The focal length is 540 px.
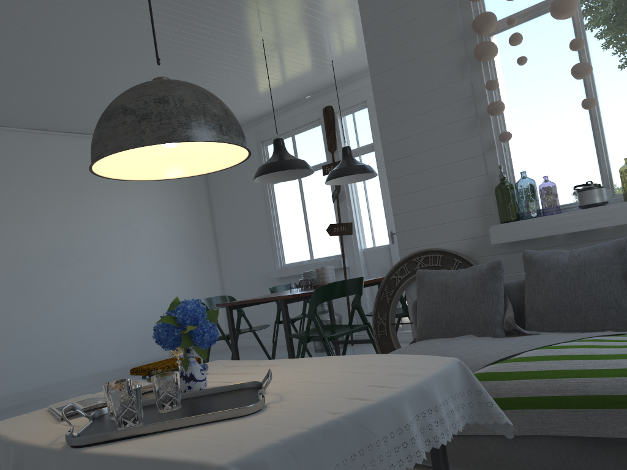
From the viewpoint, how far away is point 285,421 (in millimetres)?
1452

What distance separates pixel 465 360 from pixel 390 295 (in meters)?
1.64

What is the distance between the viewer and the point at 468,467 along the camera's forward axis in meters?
2.61

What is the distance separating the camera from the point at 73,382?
7.50 meters

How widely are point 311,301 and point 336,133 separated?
3988mm

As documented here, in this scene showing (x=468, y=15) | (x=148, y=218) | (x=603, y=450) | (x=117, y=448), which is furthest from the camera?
(x=148, y=218)

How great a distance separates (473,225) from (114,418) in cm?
311

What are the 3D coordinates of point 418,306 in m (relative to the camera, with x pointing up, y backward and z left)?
(-0.43, -3.72, -0.72)

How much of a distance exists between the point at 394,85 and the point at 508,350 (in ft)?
8.19

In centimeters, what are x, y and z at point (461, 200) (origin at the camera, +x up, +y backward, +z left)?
(34, -412, -113)

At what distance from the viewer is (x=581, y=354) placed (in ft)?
8.19

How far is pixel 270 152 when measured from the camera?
878 cm

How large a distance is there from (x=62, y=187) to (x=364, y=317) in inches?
207

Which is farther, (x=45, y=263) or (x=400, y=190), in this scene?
(x=45, y=263)

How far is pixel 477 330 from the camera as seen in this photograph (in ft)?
11.0

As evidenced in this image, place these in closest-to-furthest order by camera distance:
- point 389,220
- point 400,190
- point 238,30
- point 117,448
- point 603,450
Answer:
point 117,448 → point 603,450 → point 400,190 → point 238,30 → point 389,220

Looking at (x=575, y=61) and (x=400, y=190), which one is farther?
(x=400, y=190)

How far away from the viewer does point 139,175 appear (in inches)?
90.1

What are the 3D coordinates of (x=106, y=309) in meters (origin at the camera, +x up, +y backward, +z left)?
(-0.96, -8.04, 3.07)

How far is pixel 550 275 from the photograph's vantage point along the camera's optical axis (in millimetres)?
3219

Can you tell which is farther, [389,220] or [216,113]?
[389,220]

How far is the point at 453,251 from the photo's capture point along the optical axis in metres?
4.09

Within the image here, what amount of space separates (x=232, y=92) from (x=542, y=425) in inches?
242
